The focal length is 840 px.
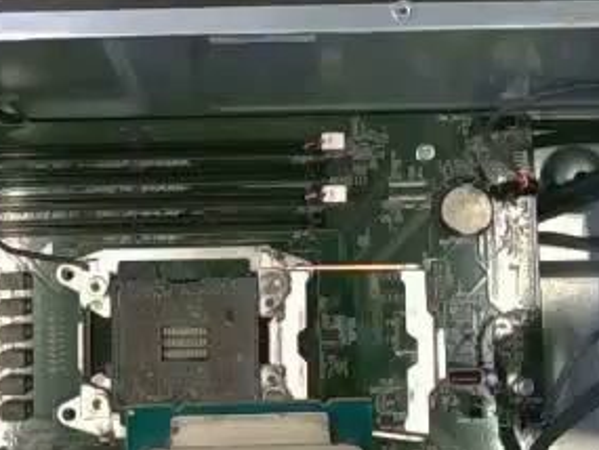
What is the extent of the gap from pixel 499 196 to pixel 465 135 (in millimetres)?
28

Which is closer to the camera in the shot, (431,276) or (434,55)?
(434,55)

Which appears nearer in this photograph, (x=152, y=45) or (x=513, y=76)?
(x=152, y=45)

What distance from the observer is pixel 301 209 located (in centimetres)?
33.8

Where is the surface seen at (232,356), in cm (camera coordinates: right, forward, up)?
(-2.7, 33.0, -5.2)

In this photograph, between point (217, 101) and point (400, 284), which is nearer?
point (217, 101)

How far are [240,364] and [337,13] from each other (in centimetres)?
17.4

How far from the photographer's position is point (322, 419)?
0.166 meters

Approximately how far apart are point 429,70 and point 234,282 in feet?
0.369

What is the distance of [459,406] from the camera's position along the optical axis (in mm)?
342

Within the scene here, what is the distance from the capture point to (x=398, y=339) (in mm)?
342

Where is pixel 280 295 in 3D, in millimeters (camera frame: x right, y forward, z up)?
(-8, 332, -28)

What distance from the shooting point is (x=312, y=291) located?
339 millimetres

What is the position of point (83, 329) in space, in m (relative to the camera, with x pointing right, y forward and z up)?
(-0.085, 0.322, -0.041)

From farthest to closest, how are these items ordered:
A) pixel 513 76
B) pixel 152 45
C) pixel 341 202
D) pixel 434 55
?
pixel 341 202, pixel 513 76, pixel 434 55, pixel 152 45

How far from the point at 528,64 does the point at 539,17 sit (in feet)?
0.286

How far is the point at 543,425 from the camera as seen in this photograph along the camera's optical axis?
0.339 metres

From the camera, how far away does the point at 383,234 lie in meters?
0.344

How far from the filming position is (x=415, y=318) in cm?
33.6

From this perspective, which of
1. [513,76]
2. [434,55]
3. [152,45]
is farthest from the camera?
[513,76]

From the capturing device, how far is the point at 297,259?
0.337 m

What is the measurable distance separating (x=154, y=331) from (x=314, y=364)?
0.065 m

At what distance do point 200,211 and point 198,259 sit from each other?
1.9 cm
